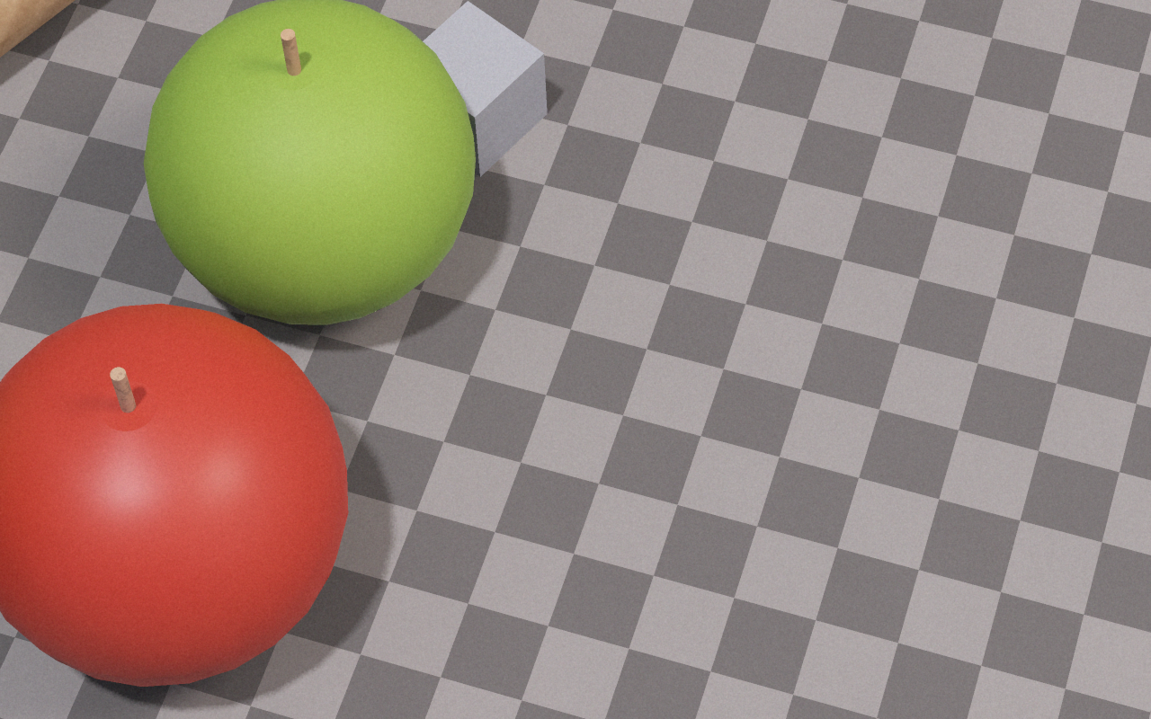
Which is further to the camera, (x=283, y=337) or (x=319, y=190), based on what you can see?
(x=283, y=337)

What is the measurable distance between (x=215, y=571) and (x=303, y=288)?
66mm

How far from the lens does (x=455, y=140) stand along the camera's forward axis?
49.6cm

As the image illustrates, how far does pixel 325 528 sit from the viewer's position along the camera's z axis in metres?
0.460

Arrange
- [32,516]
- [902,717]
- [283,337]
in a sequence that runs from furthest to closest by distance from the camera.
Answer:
1. [283,337]
2. [902,717]
3. [32,516]

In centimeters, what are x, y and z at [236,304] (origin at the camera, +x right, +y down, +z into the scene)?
(-6.1, -1.0, 50.3)

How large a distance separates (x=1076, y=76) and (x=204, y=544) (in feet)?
0.685

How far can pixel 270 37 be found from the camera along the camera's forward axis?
1.609ft

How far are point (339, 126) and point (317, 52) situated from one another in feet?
0.050

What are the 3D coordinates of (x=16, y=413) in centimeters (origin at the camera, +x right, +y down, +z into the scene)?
(-9.1, 0.9, 45.2)

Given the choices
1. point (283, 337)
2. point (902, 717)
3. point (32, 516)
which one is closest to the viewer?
point (32, 516)

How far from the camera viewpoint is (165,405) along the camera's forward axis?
0.446m

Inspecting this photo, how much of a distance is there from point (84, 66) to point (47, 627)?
146 millimetres

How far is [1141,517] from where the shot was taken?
1.637ft

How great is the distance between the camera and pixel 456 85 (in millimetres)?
527

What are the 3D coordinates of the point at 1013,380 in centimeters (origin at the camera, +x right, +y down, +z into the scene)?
(8.1, 0.4, 51.4)

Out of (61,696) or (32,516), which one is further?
(61,696)

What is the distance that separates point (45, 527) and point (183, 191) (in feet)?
0.242

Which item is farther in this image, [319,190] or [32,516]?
[319,190]

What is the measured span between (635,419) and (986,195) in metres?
0.084

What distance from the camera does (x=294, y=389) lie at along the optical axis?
0.461m

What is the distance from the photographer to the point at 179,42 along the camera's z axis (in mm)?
559

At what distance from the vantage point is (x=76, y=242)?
1.754 feet
